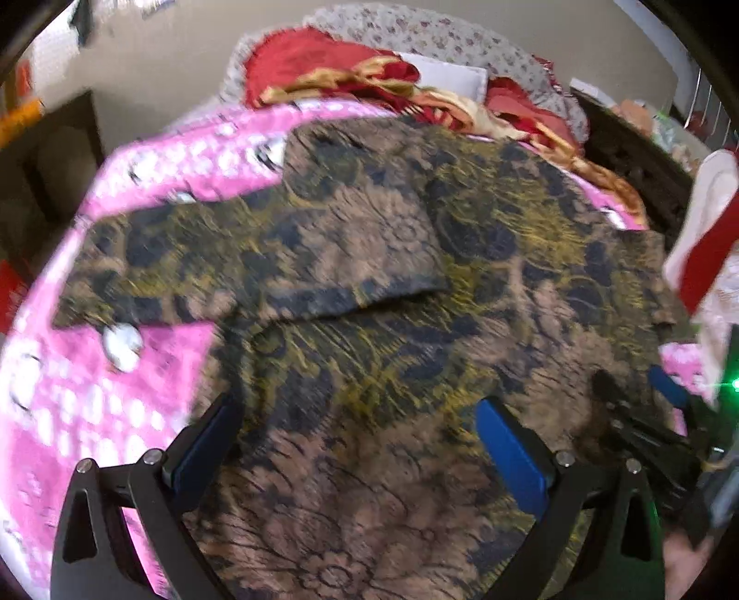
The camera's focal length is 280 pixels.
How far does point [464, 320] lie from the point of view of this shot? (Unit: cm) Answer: 17.6 cm from the camera.
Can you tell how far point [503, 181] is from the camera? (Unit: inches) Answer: 9.3 in.
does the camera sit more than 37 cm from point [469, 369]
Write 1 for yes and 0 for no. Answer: 0
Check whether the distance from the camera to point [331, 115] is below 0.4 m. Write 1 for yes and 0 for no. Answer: 1
